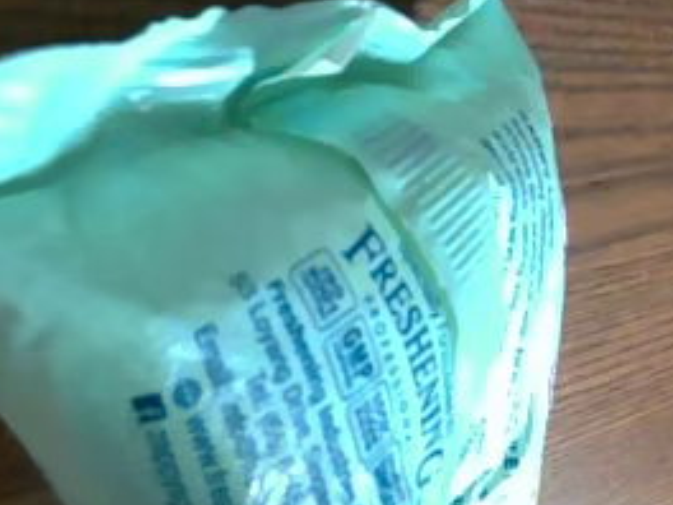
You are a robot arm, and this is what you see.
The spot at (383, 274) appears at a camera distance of 7.2 cm.
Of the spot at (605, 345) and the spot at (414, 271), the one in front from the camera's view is the spot at (414, 271).
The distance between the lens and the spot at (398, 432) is 7.0 cm.
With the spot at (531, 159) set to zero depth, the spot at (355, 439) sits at -2.6 cm.
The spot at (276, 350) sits 6.3 cm from the camera.
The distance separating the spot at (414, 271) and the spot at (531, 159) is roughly 2.6 cm.
